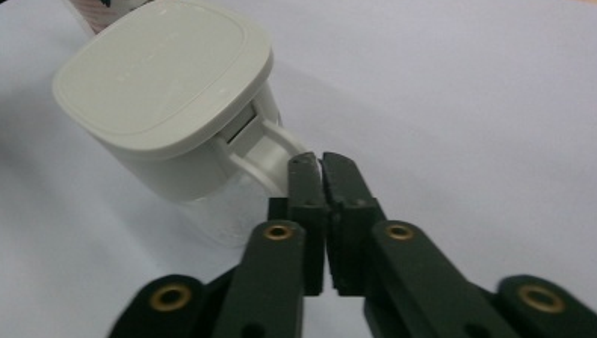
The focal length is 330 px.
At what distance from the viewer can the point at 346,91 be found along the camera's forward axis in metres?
0.25

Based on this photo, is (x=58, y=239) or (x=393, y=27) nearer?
(x=58, y=239)

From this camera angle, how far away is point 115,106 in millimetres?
120

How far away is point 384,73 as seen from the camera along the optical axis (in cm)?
25.6

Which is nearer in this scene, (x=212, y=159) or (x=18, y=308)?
(x=212, y=159)

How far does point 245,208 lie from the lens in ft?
0.54

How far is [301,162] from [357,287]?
0.04 metres

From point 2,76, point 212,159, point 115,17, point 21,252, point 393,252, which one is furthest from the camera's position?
point 2,76

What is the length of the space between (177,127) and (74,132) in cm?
23.4

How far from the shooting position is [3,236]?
0.24 metres

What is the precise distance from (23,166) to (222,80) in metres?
0.26

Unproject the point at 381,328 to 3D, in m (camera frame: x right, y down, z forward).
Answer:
(0.016, 0.032, 0.066)

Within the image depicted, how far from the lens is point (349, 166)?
101 millimetres

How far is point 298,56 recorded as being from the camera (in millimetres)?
284

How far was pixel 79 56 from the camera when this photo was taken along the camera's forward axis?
141 millimetres

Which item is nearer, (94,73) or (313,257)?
(313,257)

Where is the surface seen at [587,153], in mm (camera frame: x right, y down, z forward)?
(169, -9, 194)

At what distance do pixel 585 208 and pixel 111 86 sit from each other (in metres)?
0.24

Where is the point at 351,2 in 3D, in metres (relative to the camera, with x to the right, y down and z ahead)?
(0.051, -0.160, 0.313)

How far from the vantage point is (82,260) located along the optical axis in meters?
0.21

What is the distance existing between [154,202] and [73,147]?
0.358 feet

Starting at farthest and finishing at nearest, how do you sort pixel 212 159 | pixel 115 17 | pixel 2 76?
pixel 2 76 > pixel 115 17 > pixel 212 159

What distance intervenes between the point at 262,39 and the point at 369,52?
0.17m
